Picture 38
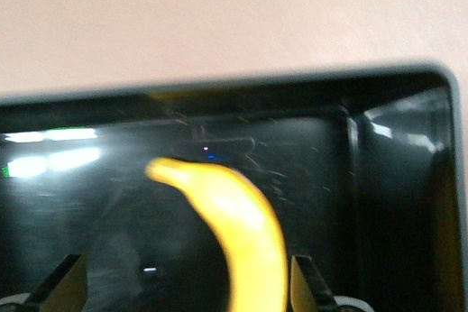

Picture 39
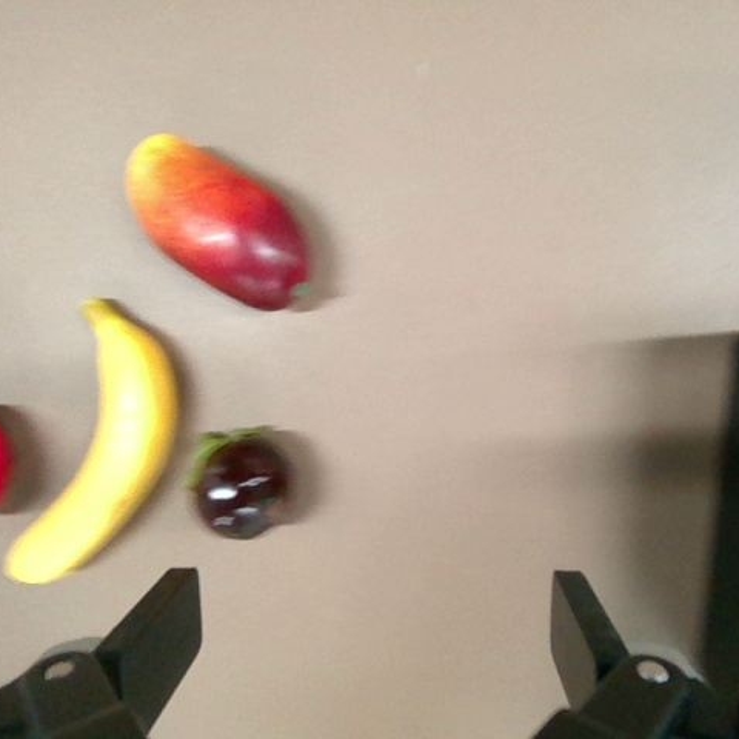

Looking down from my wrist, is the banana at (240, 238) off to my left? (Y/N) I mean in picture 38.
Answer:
N
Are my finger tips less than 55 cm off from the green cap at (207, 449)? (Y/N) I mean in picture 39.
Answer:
Y
